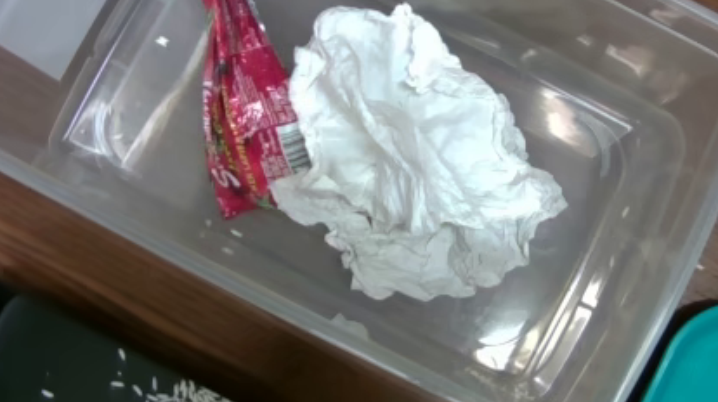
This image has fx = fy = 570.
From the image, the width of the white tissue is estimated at 114 millimetres.
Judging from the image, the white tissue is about 163 millimetres long.
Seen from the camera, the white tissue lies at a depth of 287 millimetres.
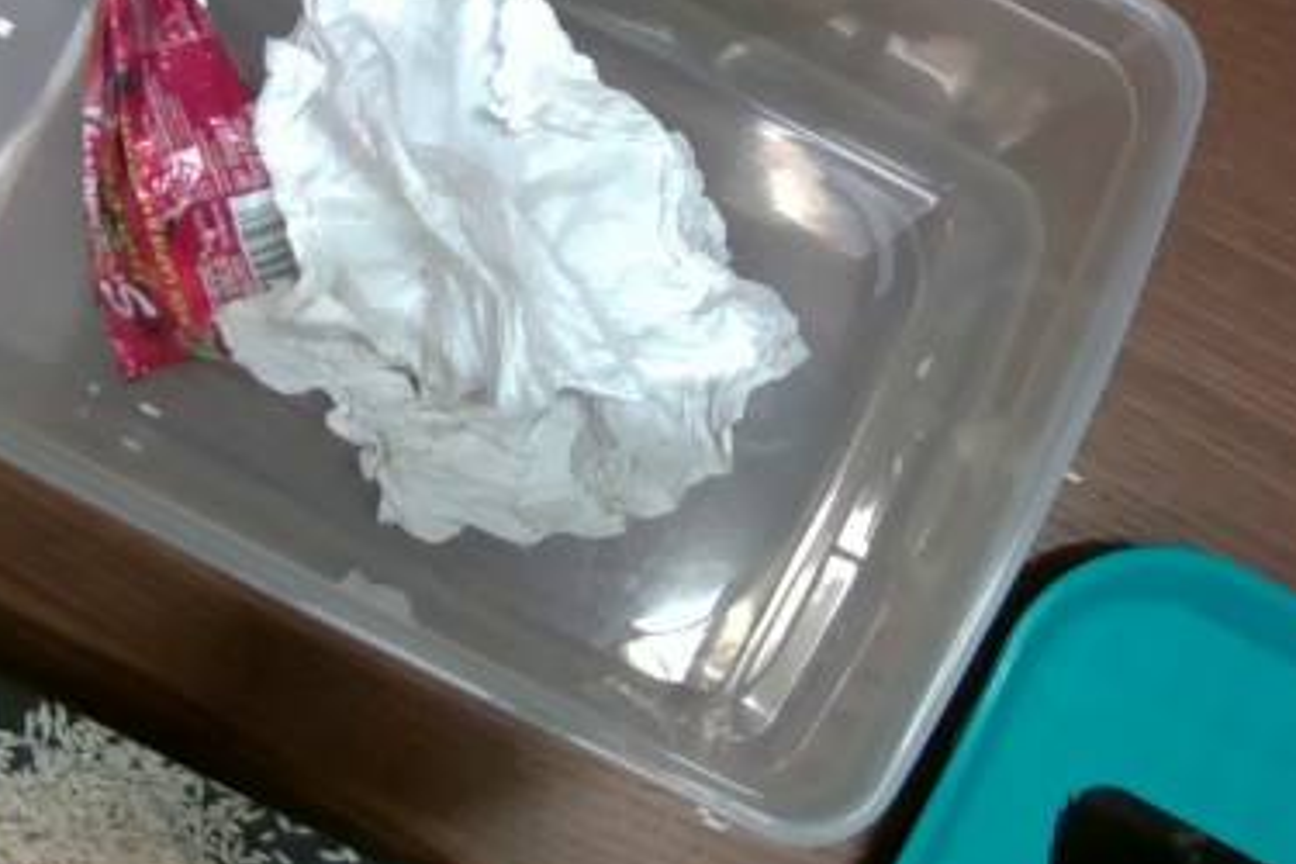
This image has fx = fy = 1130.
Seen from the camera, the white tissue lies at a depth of 288 millimetres.
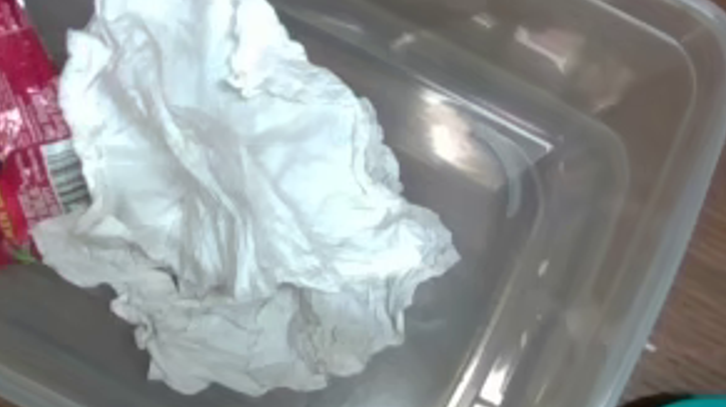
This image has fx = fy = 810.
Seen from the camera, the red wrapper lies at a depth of 297 millimetres.
